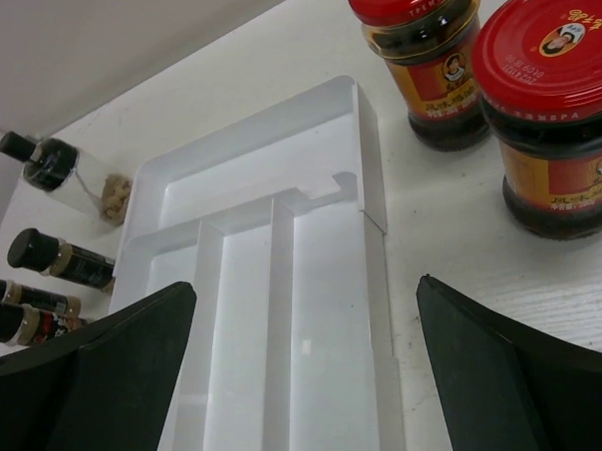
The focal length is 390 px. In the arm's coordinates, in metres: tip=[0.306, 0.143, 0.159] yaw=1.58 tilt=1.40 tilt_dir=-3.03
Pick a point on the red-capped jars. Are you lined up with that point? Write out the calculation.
Red-capped jars: at (426, 55)
Going straight down, the gripper lands at: (418, 353)
Offset right in the image: about 0.057 m
Offset up in the image: about 0.137 m
Image right, in the arm's axes = (cos(yaw), sin(yaw)) = (cos(1.58), sin(1.58)) = (-0.009, 1.000)
Image up, in the arm's axes = (-sin(yaw), cos(yaw)) = (-1.000, -0.009)
Move = offset right * image right + offset up * image up = 0.057 * (-0.009, 1.000) + 0.137 * (-1.000, -0.009) = (-0.138, 0.056) m
Goal = tip + move = (0.306, 0.143) + (-0.138, 0.056) = (0.168, 0.199) m
Length of the move = sqrt((-0.138)^2 + 0.056^2) = 0.149 m
Lined up (within 0.02 m)? 0.149 >= 0.02, so no
